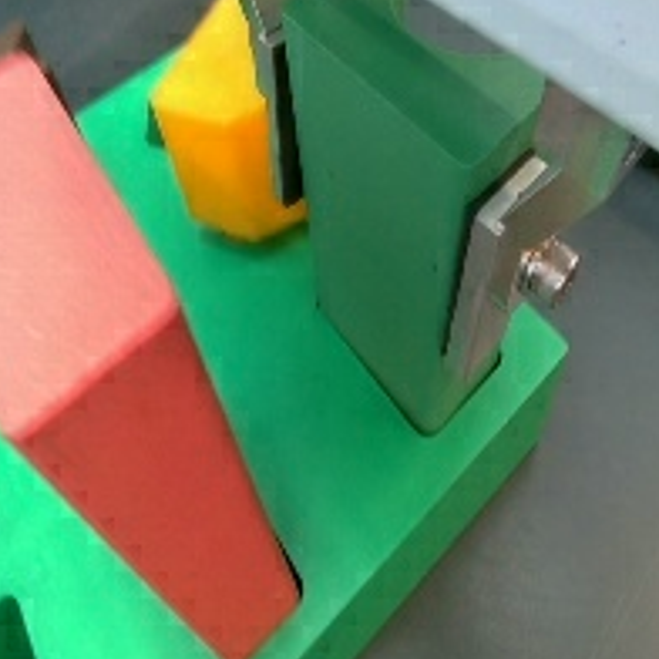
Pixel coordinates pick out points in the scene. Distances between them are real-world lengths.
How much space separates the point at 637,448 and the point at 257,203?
16.6 centimetres

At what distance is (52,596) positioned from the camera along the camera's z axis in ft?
0.515

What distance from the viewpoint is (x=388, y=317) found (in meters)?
0.153

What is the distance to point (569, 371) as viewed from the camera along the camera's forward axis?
0.742ft

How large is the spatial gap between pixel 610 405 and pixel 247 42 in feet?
0.590

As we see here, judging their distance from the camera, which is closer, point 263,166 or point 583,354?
point 263,166

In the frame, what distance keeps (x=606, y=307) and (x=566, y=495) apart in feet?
0.253

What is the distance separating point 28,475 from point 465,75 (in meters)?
0.164

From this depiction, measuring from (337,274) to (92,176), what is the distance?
9.6 centimetres

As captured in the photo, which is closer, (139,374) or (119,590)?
(139,374)

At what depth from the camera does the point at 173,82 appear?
18.2 cm

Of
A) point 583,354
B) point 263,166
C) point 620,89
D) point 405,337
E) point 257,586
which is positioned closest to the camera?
point 620,89

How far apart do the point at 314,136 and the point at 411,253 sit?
0.125 ft

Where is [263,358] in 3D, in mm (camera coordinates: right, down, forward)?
(-23, 8, 187)

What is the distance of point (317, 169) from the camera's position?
0.496 ft

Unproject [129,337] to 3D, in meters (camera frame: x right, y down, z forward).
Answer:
(-0.026, 0.001, 0.068)

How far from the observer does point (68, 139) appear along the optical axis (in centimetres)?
8.8

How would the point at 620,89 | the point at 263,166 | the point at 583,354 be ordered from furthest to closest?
the point at 583,354, the point at 263,166, the point at 620,89

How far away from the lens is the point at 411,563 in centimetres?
16.9

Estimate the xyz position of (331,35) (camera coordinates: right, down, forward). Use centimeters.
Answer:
(0.0, -5.2, 12.6)

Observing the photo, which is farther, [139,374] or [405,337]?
[405,337]

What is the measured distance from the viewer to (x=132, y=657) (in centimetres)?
14.6

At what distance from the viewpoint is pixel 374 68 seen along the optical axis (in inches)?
4.69
